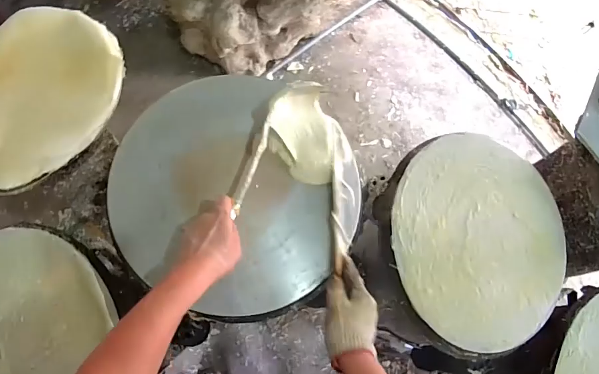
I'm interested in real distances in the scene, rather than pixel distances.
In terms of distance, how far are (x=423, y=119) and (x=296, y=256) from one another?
4.374 ft

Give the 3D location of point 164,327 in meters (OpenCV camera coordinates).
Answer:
(-0.137, 0.145, 0.390)

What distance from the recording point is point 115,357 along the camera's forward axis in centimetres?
32.0

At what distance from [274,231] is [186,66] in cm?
129.7

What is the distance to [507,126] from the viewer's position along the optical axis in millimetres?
1832

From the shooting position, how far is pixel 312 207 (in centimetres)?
62.9

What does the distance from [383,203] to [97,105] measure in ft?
1.639

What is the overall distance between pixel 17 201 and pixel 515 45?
111.10 inches

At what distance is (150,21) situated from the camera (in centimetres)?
170.8

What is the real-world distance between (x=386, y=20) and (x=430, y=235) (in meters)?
1.552

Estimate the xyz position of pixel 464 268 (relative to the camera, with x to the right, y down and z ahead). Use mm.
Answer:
(283, 131, 648)

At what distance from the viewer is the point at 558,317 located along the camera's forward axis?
2.314 ft

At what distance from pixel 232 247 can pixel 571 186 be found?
2.831 feet

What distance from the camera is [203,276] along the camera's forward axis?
17.62 inches

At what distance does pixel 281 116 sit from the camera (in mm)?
648

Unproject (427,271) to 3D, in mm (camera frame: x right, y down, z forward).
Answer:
(211, 132, 639)

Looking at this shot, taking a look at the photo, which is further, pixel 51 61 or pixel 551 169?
pixel 551 169

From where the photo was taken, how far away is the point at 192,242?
0.480 metres

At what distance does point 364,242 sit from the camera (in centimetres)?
89.8
